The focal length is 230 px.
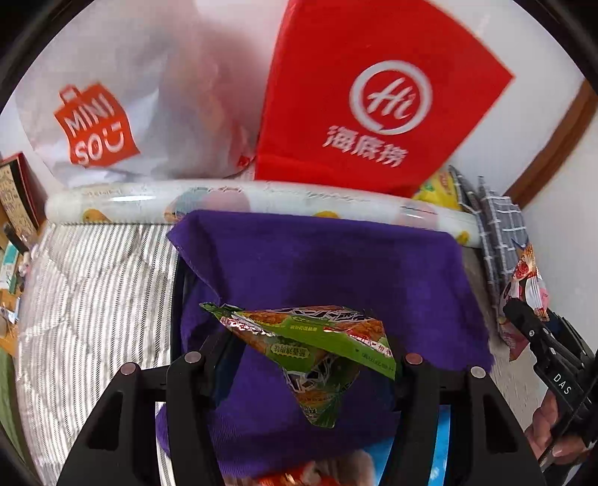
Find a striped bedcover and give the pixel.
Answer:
(93, 299)

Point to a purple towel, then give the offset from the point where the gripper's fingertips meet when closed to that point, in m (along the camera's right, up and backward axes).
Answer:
(317,261), offset (0.015, 0.027, -0.103)

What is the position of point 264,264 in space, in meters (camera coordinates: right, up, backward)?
(-0.038, -0.009, -0.216)

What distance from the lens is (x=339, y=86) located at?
16.6 cm

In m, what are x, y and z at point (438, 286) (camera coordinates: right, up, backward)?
(0.177, -0.042, -0.263)

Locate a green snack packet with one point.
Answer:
(317, 336)

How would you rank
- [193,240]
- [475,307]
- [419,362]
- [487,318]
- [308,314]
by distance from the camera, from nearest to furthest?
[419,362]
[308,314]
[193,240]
[475,307]
[487,318]

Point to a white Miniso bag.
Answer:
(112, 112)

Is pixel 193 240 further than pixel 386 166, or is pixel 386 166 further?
pixel 386 166

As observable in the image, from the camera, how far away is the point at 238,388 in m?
0.15

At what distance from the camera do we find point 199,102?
0.15m

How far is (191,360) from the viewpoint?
0.228ft

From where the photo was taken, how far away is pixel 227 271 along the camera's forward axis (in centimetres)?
20.2

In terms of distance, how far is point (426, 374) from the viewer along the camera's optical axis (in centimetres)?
6.3

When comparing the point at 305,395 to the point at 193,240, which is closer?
the point at 305,395

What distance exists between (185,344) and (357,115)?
0.25m

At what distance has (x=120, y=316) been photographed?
153 mm

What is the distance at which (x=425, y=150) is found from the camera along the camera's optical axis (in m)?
0.23

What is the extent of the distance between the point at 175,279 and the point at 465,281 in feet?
1.10

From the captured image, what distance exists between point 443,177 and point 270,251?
35.9 centimetres

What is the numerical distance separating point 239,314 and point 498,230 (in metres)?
0.40
